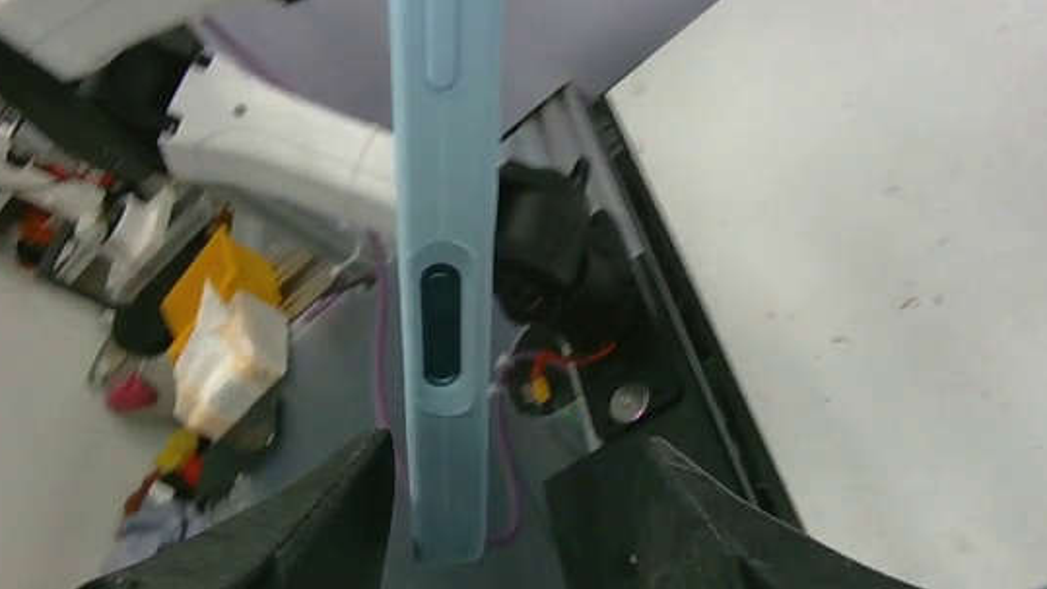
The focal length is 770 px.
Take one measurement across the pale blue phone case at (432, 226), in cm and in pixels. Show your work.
Physical size ~ 1.2 cm
Opposite edges: (399, 226), (494, 226)
Size in pixels = 494 - 399 = 95 px
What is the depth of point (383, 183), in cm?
45.6
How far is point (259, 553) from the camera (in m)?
0.09
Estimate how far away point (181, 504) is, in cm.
233.0
